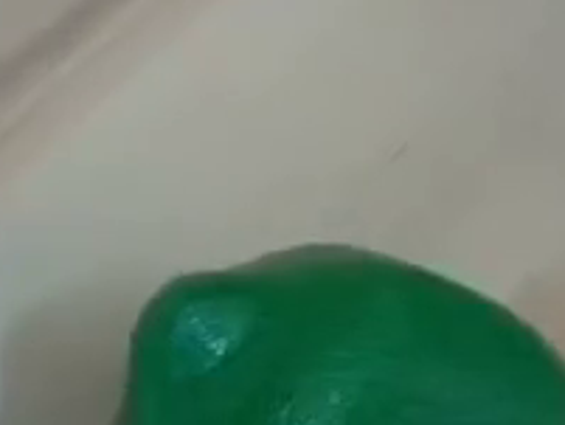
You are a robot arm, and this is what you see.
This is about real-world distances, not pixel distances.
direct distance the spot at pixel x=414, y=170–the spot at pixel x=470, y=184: 0.018 m.
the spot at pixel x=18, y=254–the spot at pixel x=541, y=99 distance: 0.146 m.
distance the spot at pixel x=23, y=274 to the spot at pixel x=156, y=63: 0.050 m.
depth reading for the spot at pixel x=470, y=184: 0.225 m.
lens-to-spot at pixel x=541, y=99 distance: 0.244 m.
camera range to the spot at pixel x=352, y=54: 0.211 m.
